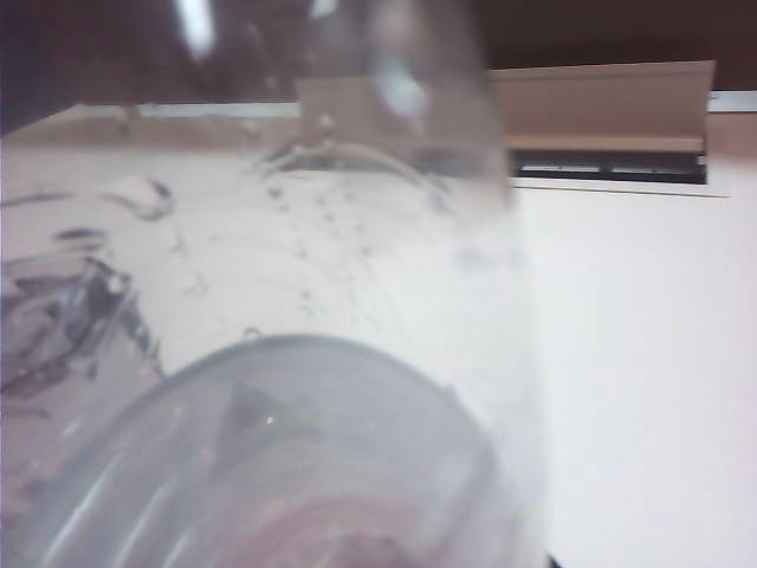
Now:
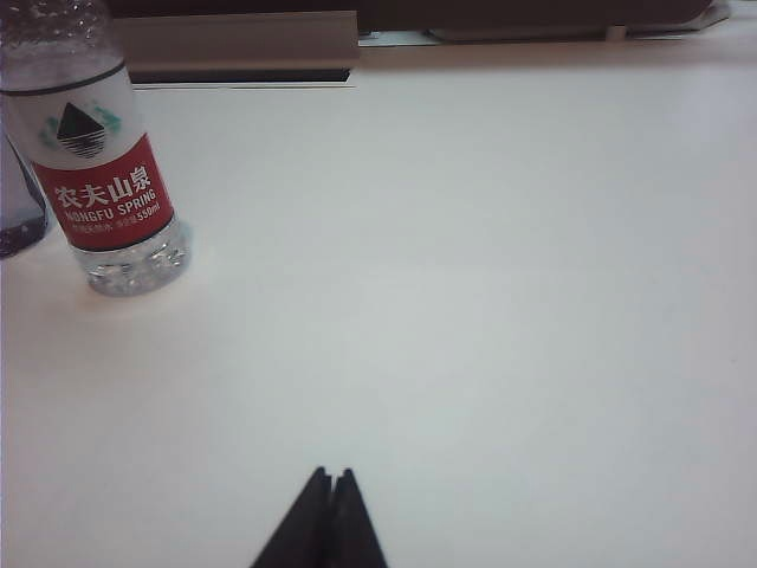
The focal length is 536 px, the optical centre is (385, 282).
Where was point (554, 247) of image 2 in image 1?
out of view
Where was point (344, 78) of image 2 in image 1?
[703, 176]
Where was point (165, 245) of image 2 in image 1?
out of view
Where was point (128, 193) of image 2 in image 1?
out of view
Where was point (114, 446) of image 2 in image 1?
out of view
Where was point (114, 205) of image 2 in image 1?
out of view
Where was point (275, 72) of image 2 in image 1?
[565, 159]
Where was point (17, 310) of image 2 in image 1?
out of view
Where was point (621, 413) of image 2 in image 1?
out of view
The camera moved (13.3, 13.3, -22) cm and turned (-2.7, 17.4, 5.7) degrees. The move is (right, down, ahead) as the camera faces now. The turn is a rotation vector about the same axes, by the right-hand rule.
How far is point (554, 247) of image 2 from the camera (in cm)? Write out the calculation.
Match in image 1: out of view, so can't triangulate
Depth by eye ~ 34.4 cm
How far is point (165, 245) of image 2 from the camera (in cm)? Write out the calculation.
Match in image 1: out of view, so can't triangulate
Depth by eye ~ 32.6 cm
